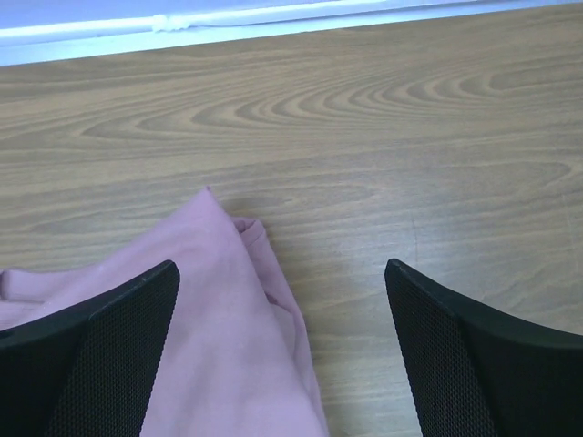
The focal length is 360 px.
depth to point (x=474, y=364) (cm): 8
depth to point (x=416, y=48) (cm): 29
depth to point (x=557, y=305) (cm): 26
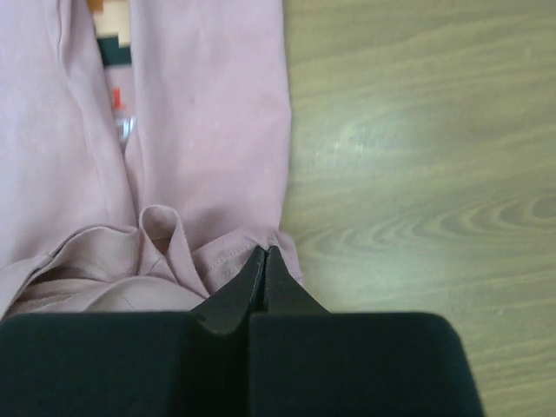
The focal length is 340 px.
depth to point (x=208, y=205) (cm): 21
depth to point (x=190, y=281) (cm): 18
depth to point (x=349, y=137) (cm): 23
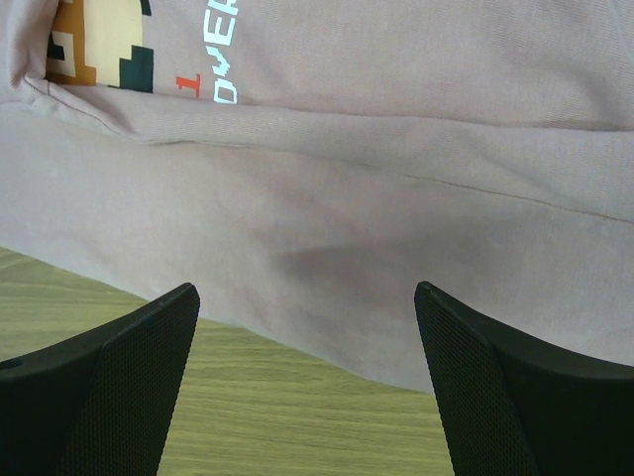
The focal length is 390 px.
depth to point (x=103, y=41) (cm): 19
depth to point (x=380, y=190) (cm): 17
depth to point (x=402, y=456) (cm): 21
